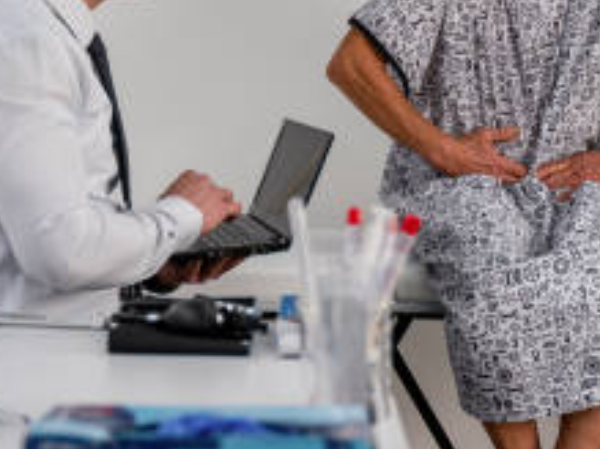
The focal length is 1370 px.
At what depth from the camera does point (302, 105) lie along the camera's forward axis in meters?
3.23

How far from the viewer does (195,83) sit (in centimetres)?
322

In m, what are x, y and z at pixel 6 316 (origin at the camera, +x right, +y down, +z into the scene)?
(-0.33, 0.10, 1.53)

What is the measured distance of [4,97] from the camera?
5.22 feet

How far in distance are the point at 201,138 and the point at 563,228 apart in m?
1.09

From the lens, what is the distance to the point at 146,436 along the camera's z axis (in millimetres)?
757

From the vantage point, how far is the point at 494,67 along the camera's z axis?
2.55 m

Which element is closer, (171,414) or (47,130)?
(171,414)

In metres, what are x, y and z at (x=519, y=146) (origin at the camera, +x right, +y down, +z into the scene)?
(0.40, -0.15, 2.57)

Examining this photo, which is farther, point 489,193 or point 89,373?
point 489,193

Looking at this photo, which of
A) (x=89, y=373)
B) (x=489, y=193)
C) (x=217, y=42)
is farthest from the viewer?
(x=217, y=42)

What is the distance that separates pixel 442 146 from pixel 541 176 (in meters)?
0.19

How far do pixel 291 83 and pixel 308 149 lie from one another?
106 centimetres

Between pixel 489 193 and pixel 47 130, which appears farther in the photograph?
pixel 489 193

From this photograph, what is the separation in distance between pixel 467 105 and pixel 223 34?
84 cm

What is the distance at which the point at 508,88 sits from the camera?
8.40ft

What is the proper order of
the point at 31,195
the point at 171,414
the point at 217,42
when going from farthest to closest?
the point at 217,42, the point at 31,195, the point at 171,414

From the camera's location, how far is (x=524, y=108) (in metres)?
2.57

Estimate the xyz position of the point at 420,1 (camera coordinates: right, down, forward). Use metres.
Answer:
(0.22, -0.41, 2.55)

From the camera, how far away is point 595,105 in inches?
101

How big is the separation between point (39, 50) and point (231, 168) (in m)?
1.62

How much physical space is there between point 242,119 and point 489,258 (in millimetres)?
1062

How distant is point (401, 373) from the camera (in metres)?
2.84
